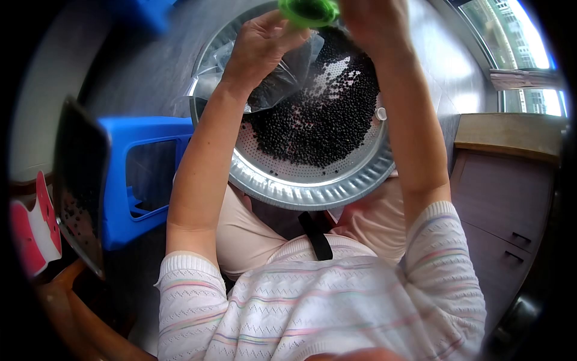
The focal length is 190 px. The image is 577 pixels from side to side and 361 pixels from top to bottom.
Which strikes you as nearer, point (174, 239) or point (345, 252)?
point (174, 239)

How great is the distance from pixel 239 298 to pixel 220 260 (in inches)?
5.94

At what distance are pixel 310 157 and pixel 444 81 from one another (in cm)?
112.0

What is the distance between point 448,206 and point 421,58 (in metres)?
1.069

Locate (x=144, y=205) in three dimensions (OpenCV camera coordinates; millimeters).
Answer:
(-682, 145, 648)

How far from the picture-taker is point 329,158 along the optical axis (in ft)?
1.353

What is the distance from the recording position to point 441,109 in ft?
2.628

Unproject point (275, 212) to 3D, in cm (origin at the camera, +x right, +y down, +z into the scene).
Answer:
(-6.7, 15.7, 76.2)

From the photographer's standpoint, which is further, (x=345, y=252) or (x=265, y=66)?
(x=345, y=252)

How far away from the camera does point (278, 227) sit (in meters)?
0.771

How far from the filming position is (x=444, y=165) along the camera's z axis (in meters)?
0.179

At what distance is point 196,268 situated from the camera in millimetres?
165

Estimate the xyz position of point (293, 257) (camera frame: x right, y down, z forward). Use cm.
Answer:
(0.4, 16.6, 34.5)

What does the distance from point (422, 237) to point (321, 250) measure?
0.206m

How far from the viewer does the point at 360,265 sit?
22.8cm

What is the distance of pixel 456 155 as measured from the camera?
2.796 feet

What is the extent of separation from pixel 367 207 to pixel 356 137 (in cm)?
17.0

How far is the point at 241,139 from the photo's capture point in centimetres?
38.5

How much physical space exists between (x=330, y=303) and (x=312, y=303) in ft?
0.068

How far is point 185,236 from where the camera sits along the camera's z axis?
0.198 metres
